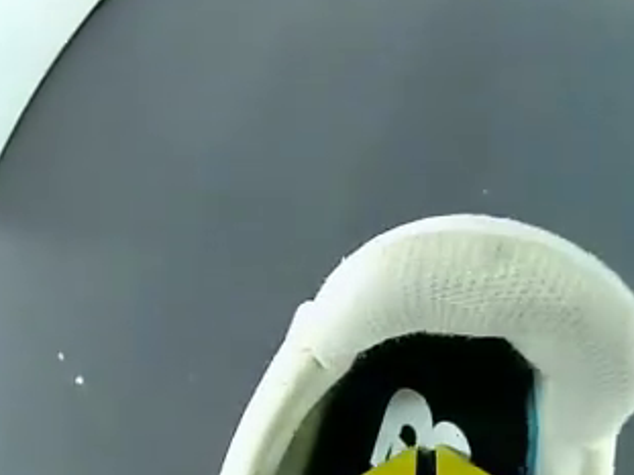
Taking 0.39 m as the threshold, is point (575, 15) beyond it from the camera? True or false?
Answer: False
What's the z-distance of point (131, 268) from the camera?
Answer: 0.174 m
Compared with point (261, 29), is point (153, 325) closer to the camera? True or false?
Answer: True
